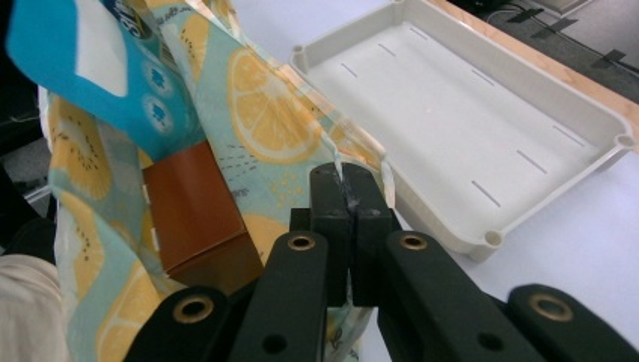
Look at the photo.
How far does the camera sit from the tray near x=481, y=128? Measure in millimetres. -> 361 mm.
How far does the camera sit from the spot at x=443, y=115? Measure in millimetres. -> 376 mm.
How far does the camera sit from the spot at x=547, y=154? Measure in millimetres. -> 333 mm.
How far does the camera sit from the spot at x=437, y=181? Measure in millimetres. -> 332 mm.
How far does the camera sit from the spot at x=317, y=30? Measure in millimetres. -> 493 mm.
How far does the camera sit from the spot at x=397, y=169? Measure in millimetres. -> 307 mm.
